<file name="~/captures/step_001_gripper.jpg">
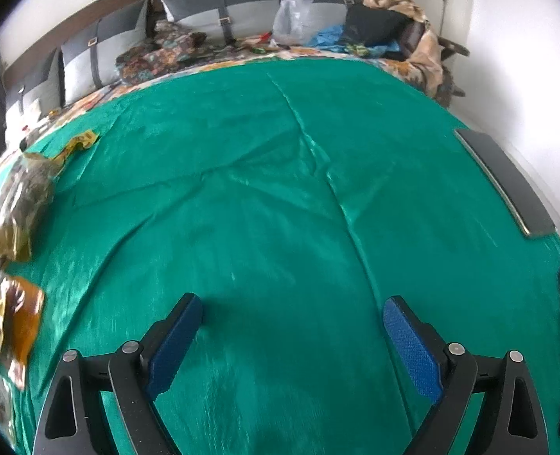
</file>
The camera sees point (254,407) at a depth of 8 cm.
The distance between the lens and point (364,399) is 8 cm.
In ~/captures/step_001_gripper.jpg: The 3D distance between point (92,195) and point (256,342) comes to 20 cm.
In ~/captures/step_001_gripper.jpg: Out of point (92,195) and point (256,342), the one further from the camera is point (92,195).
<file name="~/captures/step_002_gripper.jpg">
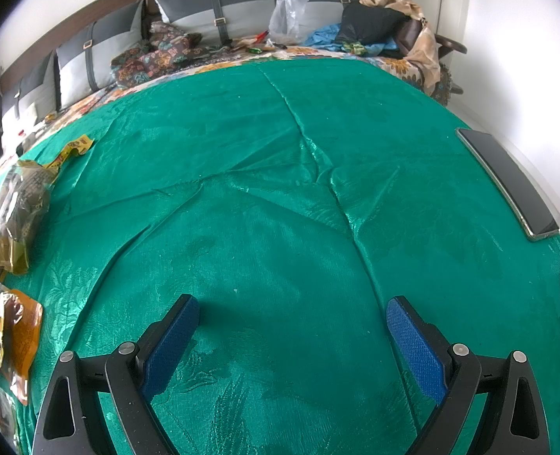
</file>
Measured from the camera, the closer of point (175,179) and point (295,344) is point (295,344).
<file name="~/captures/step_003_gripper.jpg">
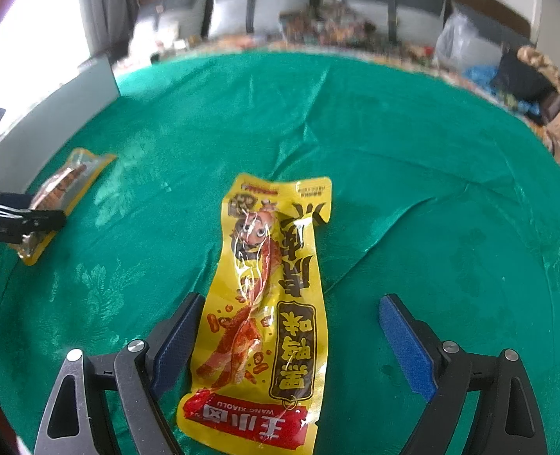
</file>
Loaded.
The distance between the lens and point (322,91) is 26 cm.
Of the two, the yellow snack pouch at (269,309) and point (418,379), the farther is the yellow snack pouch at (269,309).
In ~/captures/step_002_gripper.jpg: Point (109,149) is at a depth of 22 cm.
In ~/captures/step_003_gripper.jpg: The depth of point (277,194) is 15 cm.
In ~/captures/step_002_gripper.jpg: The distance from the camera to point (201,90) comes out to 30 cm.
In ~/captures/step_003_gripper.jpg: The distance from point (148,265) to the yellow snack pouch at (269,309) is 8 cm.
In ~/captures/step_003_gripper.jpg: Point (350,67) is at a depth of 33 cm.
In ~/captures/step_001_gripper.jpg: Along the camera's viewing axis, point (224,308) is 11 cm out.
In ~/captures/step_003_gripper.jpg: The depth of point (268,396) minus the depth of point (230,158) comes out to -11 cm.
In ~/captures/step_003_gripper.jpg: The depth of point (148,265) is 13 cm.
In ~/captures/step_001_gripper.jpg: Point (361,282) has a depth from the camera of 12 cm.
